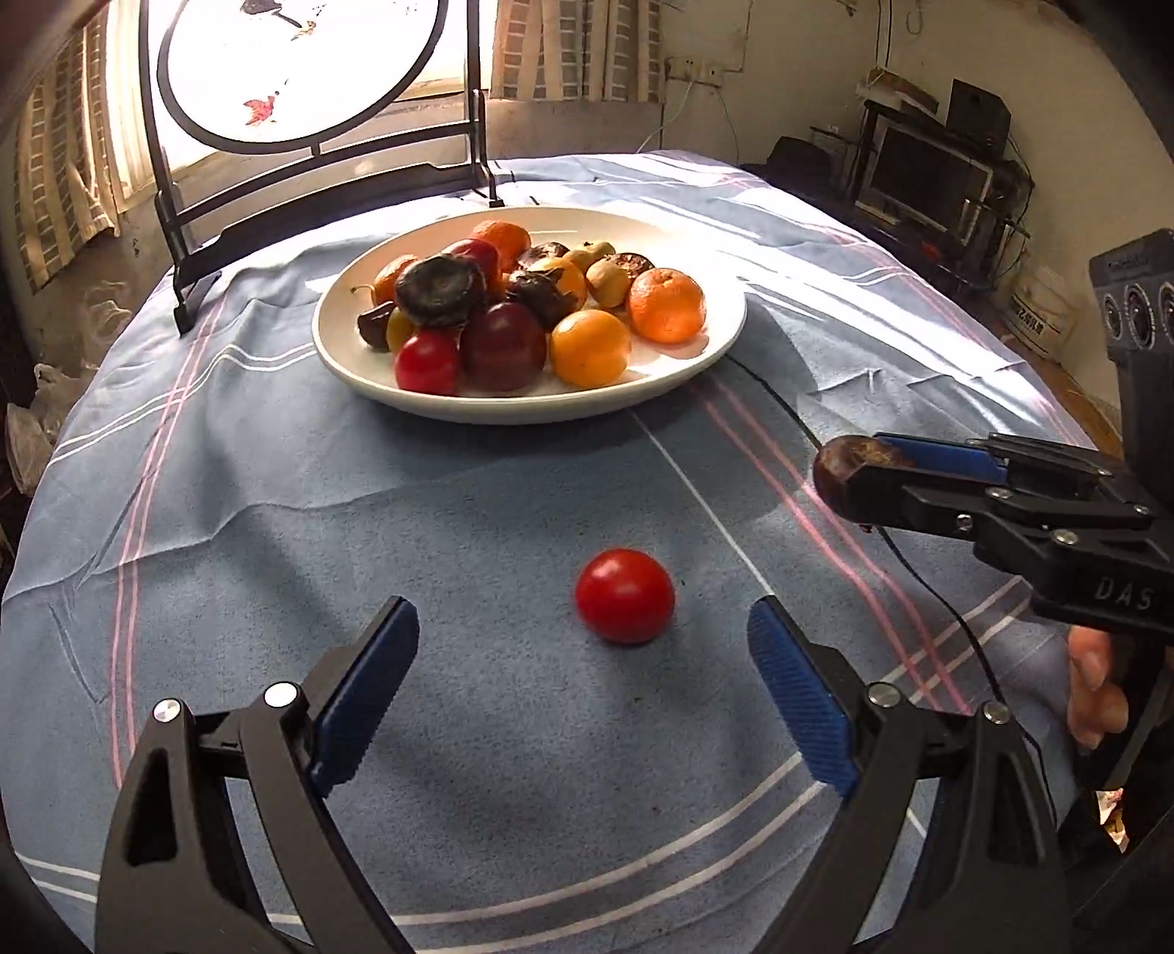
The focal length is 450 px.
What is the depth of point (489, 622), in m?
0.148
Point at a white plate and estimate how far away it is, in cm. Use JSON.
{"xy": [548, 398], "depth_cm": 16.9}
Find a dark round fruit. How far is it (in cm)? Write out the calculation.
Location: (503, 339)
Edge pixels: (459, 346), (546, 346)
Span in the image = 546 - 459 = 87 px
Real span: about 4.0 cm
Distance = focal length * real span / span in the image = 450 * 4.0 / 87 = 20.7 cm
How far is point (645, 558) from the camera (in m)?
0.140
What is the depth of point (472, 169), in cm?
40.3
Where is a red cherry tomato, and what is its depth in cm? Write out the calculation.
Location: (625, 601)
Edge pixels: (590, 561), (660, 631)
Span in the image = sqrt((660 - 590)^2 + (631 - 561)^2) = 99 px
Real span: about 3.2 cm
Distance = focal length * real span / span in the image = 450 * 3.2 / 99 = 14.5 cm
